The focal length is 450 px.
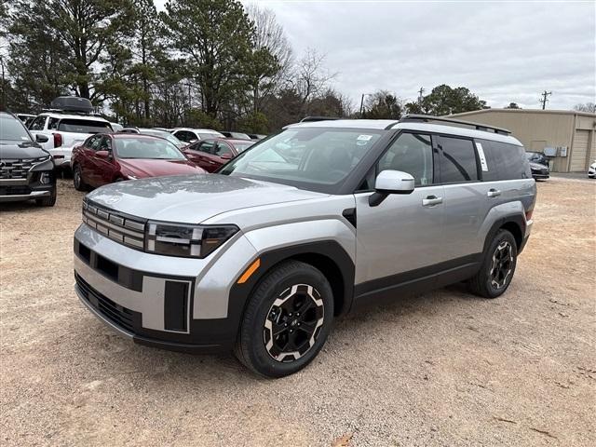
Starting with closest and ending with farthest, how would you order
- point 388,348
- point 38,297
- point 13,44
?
point 388,348, point 38,297, point 13,44

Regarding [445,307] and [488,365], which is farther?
[445,307]

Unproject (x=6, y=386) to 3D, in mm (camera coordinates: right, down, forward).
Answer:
(-1790, 996, 2781)

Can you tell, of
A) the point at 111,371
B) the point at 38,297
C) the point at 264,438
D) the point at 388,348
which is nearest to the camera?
the point at 264,438

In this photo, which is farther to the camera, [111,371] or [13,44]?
[13,44]

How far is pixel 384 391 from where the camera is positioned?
2941 millimetres

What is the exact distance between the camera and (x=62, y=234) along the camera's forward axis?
6.69m

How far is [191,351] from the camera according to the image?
2.62 m

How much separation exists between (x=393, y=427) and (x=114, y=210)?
6.94 feet

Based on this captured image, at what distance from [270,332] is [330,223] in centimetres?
81

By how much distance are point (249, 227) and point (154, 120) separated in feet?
109

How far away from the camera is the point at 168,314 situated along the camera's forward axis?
253 centimetres

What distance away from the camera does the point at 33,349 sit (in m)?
3.24

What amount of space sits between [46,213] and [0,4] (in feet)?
81.1

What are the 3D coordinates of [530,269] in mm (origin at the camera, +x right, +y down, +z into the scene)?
(3209, 637, 6266)

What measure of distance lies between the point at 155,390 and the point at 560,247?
7.43m

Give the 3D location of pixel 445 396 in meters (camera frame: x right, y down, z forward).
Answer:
(0.96, 1.12, 2.94)

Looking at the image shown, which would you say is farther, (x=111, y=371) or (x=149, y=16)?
(x=149, y=16)

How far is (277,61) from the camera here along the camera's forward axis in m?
30.6

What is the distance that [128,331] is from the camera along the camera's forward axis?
2656 millimetres

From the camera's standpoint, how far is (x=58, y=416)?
8.28 feet

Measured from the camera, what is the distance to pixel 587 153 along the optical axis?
1316 inches

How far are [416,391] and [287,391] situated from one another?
0.85 meters
